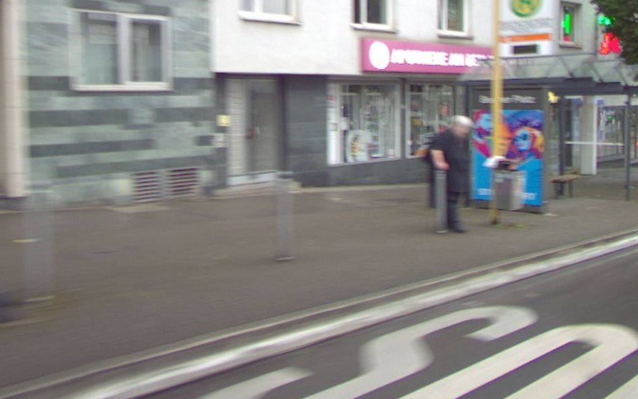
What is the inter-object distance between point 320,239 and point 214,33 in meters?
5.70

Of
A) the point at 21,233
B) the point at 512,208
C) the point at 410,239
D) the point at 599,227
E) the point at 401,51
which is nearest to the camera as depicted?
the point at 21,233

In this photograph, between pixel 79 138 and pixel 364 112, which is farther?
pixel 364 112

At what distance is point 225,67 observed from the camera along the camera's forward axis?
12754mm

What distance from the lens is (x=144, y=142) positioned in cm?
1153

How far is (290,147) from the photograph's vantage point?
14963mm

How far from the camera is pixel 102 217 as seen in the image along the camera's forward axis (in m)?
9.55

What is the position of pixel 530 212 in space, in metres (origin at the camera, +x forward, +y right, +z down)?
(11.64, 3.24, 0.16)

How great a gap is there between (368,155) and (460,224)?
7723 millimetres

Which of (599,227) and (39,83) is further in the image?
(599,227)

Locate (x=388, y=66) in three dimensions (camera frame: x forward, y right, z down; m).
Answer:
(16.28, 1.58, -3.00)

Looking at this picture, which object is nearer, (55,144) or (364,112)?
(55,144)

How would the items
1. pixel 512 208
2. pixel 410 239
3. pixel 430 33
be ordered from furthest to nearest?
pixel 430 33
pixel 512 208
pixel 410 239

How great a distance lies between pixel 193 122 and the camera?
12.3 meters

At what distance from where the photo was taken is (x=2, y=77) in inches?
381

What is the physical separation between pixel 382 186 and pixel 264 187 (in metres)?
3.54

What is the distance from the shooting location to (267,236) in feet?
27.8

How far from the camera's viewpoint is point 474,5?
756 inches

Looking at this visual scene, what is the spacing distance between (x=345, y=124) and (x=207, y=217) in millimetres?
7192

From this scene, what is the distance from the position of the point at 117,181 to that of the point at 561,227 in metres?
6.81

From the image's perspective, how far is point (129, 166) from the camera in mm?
11352

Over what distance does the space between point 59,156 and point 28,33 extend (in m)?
1.94

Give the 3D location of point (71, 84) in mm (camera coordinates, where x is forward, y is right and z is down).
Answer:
(10362, -3948, -1750)
